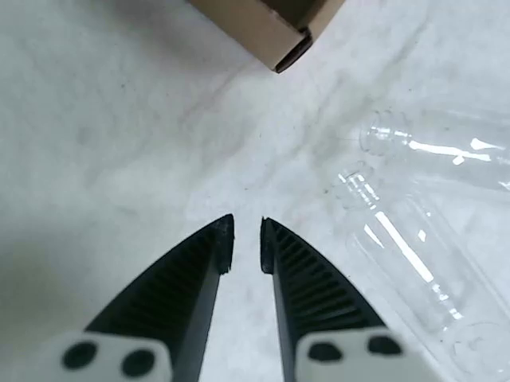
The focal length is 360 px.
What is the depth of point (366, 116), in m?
0.179
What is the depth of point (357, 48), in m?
0.176
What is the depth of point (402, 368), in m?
0.072
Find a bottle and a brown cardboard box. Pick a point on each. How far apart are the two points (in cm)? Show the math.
Bottle: at (457, 314), depth ≈ 19.6 cm
Brown cardboard box: at (276, 29), depth ≈ 11.8 cm
Offset in the image plane ≈ 15.9 cm
Depth offset = 19.6 − 11.8 = 7.8 cm
Straight-line distance = √(offset in the image plane² + depth offset²) = √(15.9² + 7.8²) = 17.7 cm
